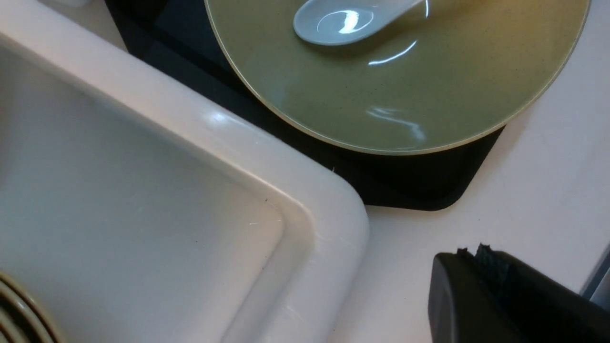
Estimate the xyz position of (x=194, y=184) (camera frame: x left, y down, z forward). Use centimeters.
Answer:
(8.7, 0.6, 33.1)

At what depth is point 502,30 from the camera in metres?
0.276

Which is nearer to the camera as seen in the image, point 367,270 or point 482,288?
point 482,288

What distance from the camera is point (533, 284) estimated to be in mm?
97

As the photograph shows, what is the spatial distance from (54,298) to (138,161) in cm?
12.2

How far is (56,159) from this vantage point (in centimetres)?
33.6

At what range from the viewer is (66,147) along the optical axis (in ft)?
1.104

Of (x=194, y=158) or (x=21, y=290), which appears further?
(x=194, y=158)

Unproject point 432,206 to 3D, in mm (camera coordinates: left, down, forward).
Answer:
(-91, 21, 314)

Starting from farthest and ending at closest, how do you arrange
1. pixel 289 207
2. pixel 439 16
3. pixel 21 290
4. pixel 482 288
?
pixel 439 16 > pixel 21 290 > pixel 289 207 > pixel 482 288

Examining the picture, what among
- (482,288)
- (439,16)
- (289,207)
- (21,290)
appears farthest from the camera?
(439,16)

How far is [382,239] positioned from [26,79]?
0.304 metres

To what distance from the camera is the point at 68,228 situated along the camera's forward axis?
332mm

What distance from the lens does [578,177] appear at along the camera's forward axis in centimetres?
32.1

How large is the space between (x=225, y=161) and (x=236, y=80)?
6.11 inches

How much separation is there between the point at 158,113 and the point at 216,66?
0.495 feet

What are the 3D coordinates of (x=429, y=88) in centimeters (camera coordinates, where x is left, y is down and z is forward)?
(-8.3, -6.0, 29.3)

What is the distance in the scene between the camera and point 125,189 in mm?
333

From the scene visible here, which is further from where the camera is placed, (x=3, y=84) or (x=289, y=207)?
(x=3, y=84)

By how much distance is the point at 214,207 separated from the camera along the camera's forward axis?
1.080 ft

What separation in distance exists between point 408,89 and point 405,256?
122 millimetres

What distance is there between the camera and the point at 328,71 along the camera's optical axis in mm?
313

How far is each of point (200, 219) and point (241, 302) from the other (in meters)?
0.070
